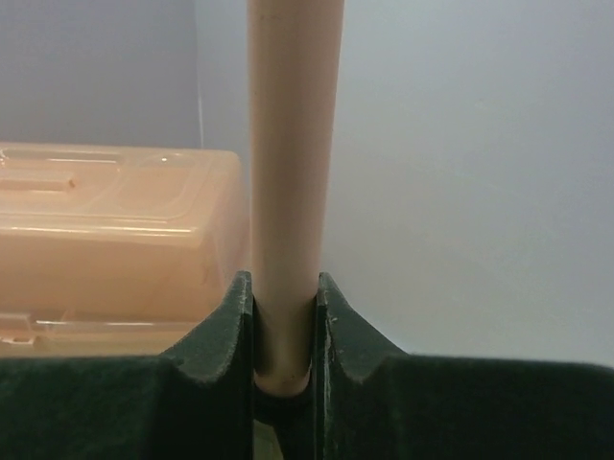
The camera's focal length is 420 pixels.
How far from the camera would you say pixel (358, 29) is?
Pixel (358, 29) sits 449 mm from the camera.

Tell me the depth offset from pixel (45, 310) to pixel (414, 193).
Depth-wise, pixel (414, 193) exceeds pixel (45, 310) by 83 mm.

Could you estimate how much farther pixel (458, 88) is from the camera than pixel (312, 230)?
The extra depth of pixel (458, 88) over pixel (312, 230) is 291 mm.

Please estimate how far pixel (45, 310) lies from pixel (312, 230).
The segment joining pixel (45, 310) and pixel (312, 230) has a length of 375 mm.

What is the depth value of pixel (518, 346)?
The distance from the camera to pixel (518, 346) is 415 mm.

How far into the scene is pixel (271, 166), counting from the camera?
Pixel (271, 166) has a depth from the camera of 87 mm.

